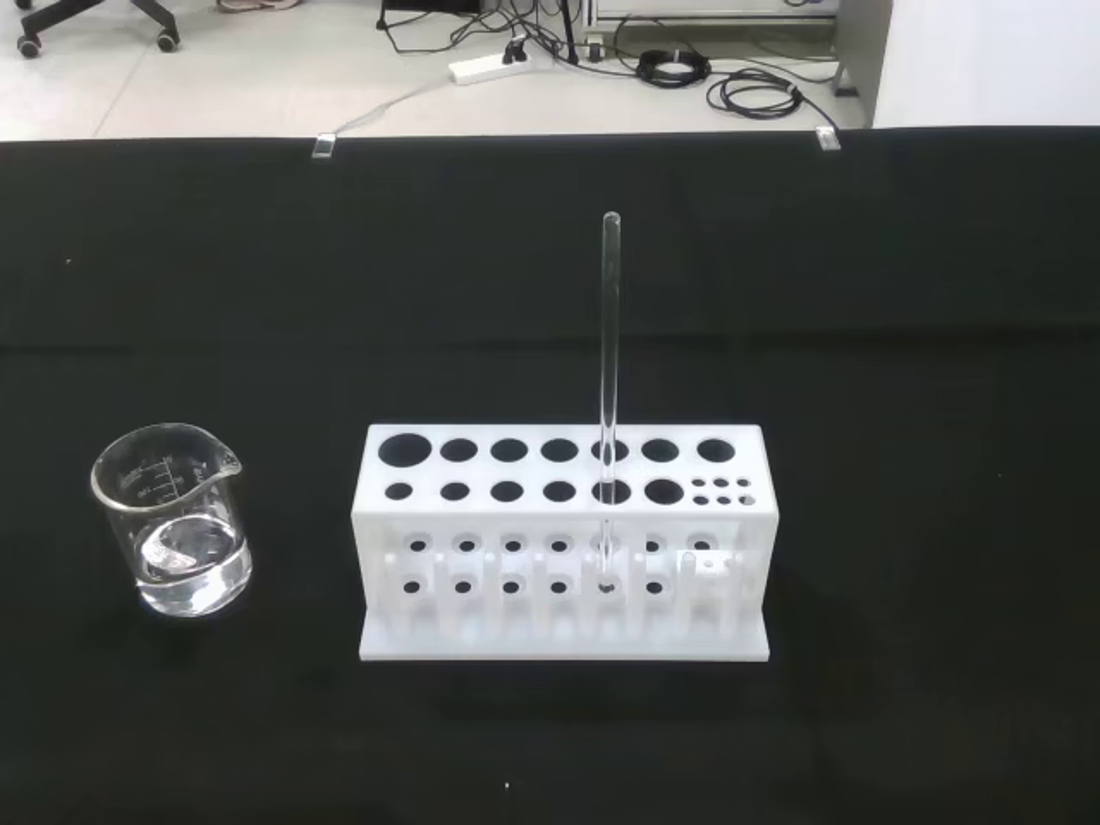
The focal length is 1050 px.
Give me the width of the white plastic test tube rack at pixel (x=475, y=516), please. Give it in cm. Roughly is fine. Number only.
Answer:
13
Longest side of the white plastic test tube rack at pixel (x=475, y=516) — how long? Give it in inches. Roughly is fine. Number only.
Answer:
9
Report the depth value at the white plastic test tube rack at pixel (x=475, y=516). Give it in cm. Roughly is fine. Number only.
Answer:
56
